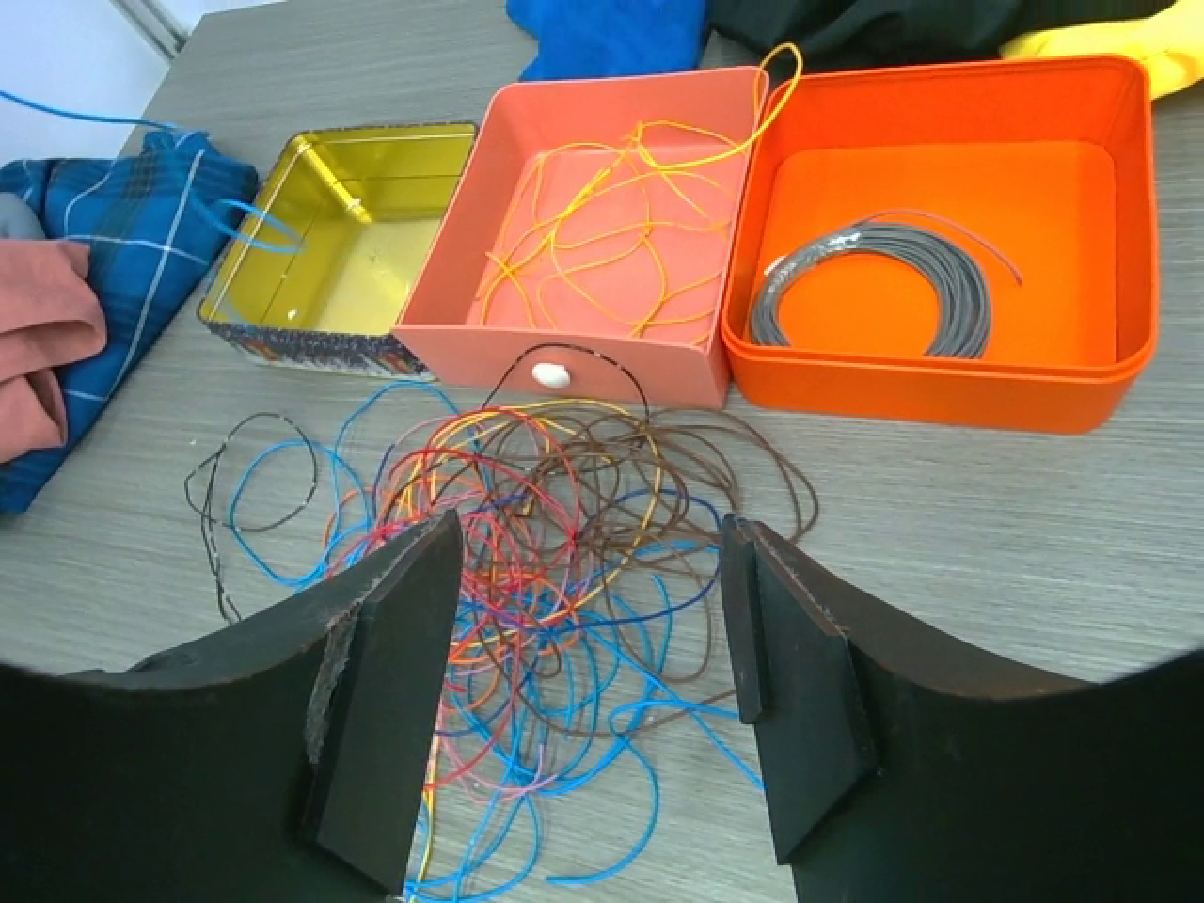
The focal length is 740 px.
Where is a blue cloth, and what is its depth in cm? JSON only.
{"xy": [591, 38], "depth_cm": 51.6}
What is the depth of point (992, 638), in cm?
32.1
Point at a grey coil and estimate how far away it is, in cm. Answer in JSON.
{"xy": [954, 273], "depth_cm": 38.8}
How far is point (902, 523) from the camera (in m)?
0.352
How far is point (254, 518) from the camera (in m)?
0.471
